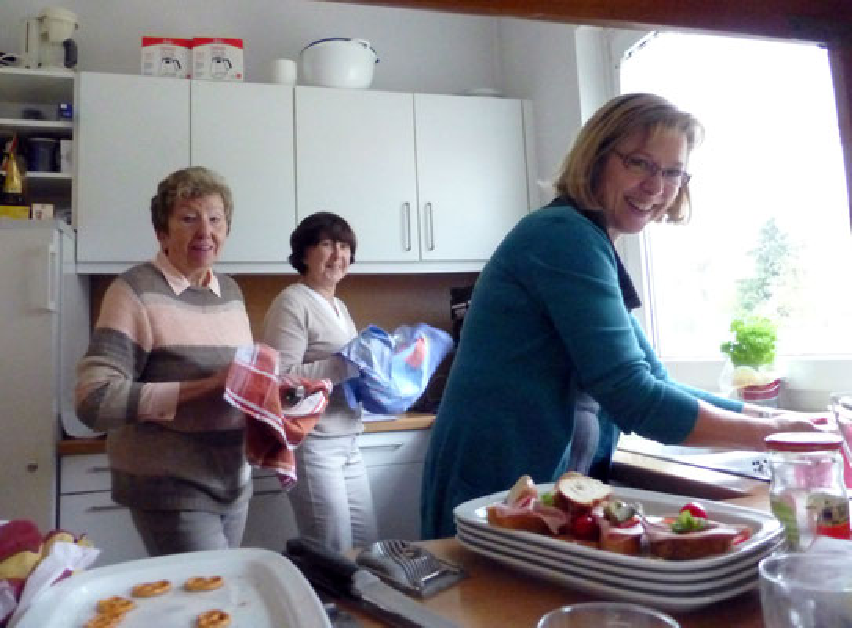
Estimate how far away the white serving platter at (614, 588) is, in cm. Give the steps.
Edges: (461, 545), (759, 570)
Actual size: about 23.4 cm
Size in pixels = sqrt((759 - 461)^2 + (570 - 545)^2) = 299 px
Focal length: about 670 px
Depth = focal length * actual size / size in pixels = 670 * 23.4 / 299 = 52.4 cm
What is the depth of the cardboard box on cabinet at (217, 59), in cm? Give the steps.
Edges: (191, 59), (244, 59)
Actual size: about 18.1 cm
Size in pixels = 244 - 191 = 53 px
Depth = focal length * actual size / size in pixels = 670 * 18.1 / 53 = 228.8 cm
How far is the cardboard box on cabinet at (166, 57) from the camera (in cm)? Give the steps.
Edges: (140, 57), (191, 57)
Actual size: about 17.0 cm
Size in pixels = 191 - 140 = 51 px
Depth = focal length * actual size / size in pixels = 670 * 17.0 / 51 = 223.3 cm
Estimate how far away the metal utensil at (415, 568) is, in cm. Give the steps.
Edges: (369, 546), (447, 589)
Actual size: about 8.0 cm
Size in pixels = sqrt((447 - 369)^2 + (589 - 546)^2) = 89 px
Depth = focal length * actual size / size in pixels = 670 * 8.0 / 89 = 60.2 cm
